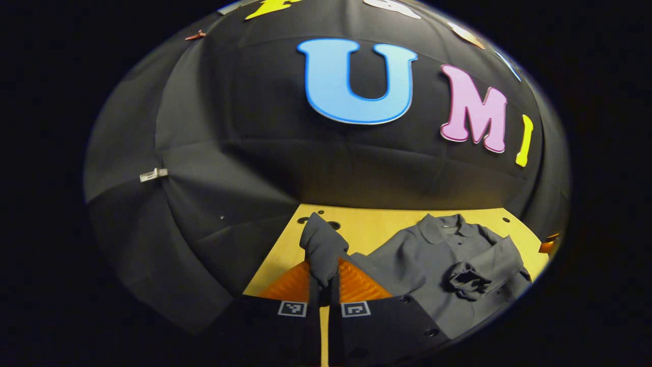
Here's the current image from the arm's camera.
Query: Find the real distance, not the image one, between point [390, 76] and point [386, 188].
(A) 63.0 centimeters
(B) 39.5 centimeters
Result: (B)
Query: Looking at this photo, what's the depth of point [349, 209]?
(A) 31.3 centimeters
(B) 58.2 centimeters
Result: (B)
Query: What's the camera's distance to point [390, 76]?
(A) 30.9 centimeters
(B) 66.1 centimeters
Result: (A)
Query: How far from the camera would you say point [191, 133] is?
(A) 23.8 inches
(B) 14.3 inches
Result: (B)
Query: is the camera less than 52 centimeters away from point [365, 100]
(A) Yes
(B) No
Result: (A)
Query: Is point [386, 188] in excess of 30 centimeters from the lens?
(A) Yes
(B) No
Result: (A)
